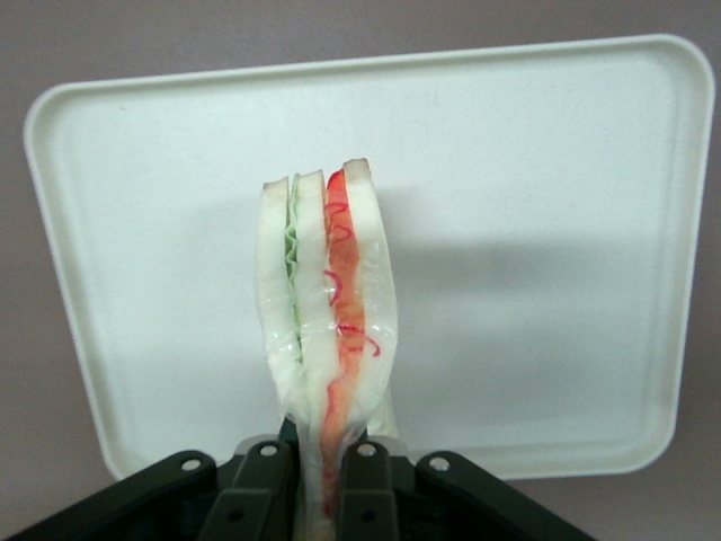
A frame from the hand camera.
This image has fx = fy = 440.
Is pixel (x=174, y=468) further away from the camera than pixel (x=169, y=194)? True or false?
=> false
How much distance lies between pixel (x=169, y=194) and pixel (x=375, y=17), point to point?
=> Around 16 centimetres.
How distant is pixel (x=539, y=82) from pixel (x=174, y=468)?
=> Estimated: 26 centimetres.
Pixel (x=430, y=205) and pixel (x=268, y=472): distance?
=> Estimated: 19 centimetres.
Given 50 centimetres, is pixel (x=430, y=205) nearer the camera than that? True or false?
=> true
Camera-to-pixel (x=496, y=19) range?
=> About 24 centimetres from the camera.
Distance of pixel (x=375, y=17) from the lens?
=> I'd estimate 24 centimetres.
